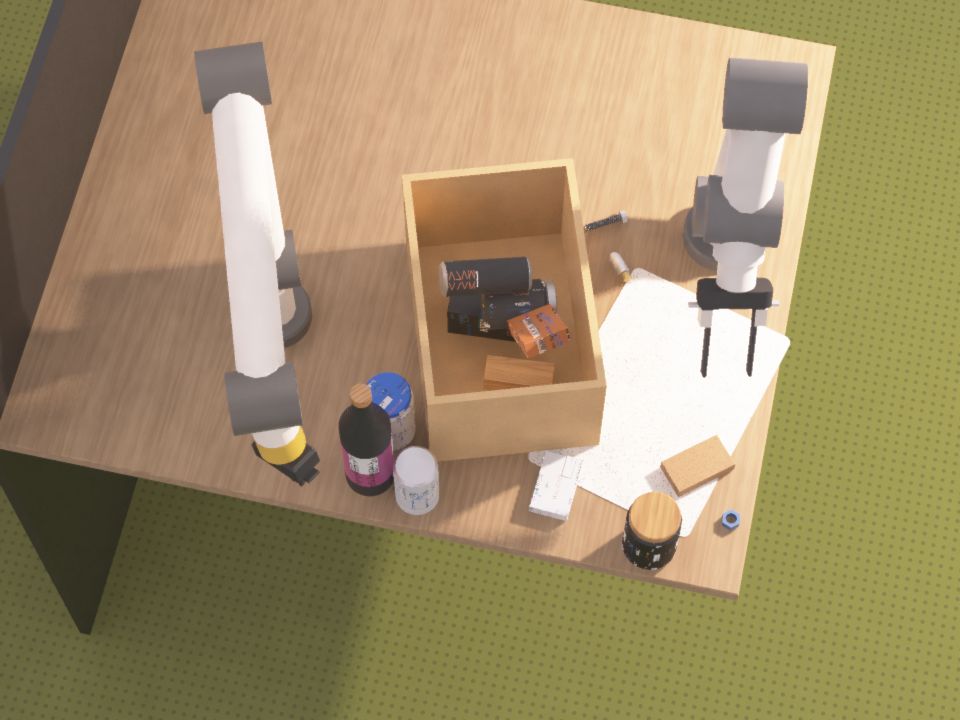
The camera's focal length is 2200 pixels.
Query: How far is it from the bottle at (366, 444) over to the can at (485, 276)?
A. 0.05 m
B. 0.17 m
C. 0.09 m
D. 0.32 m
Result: D
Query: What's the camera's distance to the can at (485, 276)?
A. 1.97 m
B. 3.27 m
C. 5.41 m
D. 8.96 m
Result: B
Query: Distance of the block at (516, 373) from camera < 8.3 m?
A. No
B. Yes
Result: B
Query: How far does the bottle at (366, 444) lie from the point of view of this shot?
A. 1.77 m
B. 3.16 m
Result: B
